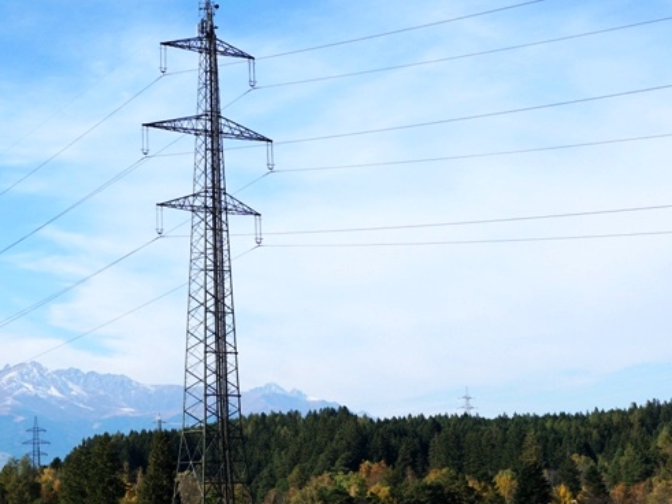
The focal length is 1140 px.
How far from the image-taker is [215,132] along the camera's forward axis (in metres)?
68.6

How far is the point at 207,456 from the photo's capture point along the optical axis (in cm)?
6559

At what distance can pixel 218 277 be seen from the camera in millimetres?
67185

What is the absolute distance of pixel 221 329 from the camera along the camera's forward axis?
219 ft

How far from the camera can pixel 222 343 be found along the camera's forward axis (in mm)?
66547

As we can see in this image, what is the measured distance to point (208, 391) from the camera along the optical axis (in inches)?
2616

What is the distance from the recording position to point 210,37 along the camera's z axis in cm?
7020
